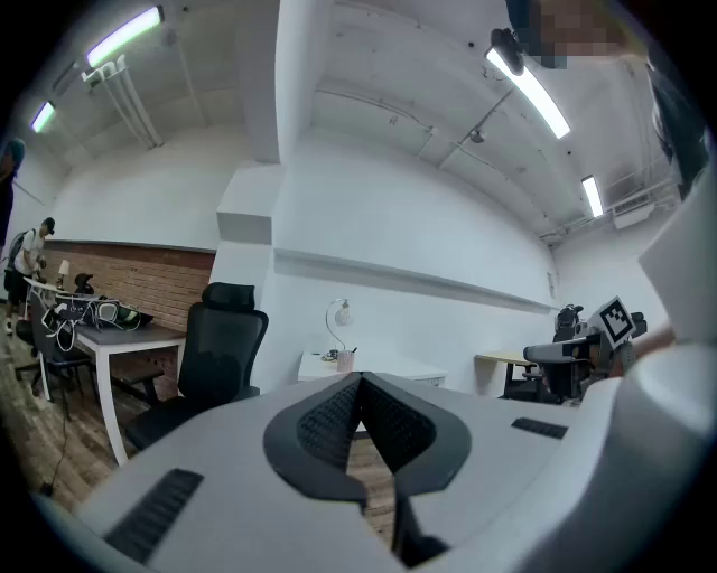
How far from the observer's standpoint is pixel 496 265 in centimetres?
185.7

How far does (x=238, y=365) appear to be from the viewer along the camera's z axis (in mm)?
754

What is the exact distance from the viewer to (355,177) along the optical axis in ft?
4.926

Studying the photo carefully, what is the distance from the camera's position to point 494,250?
1920 mm

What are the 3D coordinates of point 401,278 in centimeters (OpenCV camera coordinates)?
(41.0, -8.1, 157.9)

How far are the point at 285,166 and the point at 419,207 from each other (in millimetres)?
1346

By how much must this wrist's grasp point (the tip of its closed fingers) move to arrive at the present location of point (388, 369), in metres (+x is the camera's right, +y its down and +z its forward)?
(0.158, 0.414, 0.773)

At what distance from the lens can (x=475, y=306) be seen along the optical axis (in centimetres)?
179.5

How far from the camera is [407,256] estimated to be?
4.743ft

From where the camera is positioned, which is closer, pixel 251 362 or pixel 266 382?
pixel 251 362

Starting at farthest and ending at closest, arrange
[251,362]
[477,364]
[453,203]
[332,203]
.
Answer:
[453,203] → [477,364] → [332,203] → [251,362]

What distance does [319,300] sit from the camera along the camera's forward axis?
1327 mm

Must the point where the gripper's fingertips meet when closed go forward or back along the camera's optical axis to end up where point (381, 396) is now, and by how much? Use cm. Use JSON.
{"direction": "back", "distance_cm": 2.6}

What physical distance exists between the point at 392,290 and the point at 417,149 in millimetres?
1900

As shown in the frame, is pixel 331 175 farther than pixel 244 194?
Yes

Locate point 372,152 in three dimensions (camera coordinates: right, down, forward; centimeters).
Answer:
(16.3, -156.5, 166.6)

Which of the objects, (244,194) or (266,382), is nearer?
(244,194)

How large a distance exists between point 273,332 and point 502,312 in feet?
9.064

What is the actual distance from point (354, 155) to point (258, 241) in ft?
4.583

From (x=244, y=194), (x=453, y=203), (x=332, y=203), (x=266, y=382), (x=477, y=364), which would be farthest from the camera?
(x=453, y=203)

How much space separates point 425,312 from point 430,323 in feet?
0.417

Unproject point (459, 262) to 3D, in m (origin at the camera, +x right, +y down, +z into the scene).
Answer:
(1.081, -0.259, 1.640)

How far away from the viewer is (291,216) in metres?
1.237

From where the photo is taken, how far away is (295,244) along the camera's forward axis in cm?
120.0

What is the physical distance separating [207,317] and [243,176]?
105.1 cm

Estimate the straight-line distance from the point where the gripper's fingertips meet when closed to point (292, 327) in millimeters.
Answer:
1253

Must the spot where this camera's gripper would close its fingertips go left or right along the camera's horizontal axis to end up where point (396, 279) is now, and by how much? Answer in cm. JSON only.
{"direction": "right", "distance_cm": 34.3}
